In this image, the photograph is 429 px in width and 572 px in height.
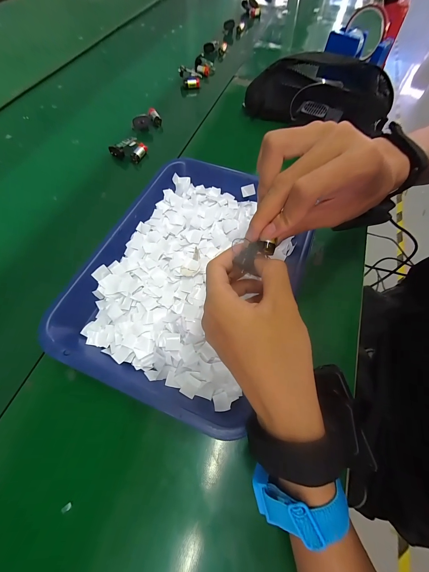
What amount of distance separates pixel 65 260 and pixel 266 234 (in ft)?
1.288

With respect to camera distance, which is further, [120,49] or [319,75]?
[120,49]

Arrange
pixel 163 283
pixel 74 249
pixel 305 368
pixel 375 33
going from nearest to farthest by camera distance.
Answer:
pixel 305 368
pixel 163 283
pixel 74 249
pixel 375 33

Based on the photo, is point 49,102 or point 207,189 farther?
point 49,102

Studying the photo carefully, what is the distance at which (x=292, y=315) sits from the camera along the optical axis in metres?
0.164

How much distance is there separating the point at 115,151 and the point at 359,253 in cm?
45.1

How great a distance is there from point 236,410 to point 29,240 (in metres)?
0.432

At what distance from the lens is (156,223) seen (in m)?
0.337

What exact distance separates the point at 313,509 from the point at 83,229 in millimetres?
473

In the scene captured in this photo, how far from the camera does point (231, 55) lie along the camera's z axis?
2.128ft

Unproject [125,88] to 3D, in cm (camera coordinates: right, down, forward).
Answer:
(-20.1, -44.8, 51.9)

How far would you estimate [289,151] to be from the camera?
0.166m

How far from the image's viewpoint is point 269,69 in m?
0.443

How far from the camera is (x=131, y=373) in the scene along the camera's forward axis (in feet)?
0.767

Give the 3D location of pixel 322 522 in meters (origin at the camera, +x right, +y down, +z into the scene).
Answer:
(0.061, 0.133, 0.129)

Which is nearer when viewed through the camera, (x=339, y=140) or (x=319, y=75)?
(x=339, y=140)

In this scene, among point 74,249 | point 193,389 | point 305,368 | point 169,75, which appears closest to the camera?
point 305,368

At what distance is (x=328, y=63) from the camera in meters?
0.449

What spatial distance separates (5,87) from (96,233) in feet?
2.014

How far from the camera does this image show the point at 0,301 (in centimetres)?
36.8

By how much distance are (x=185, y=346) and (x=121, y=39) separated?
0.876 metres

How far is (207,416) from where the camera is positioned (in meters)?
0.211

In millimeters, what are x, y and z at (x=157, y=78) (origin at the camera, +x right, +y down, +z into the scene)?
(-136, -497, 549)
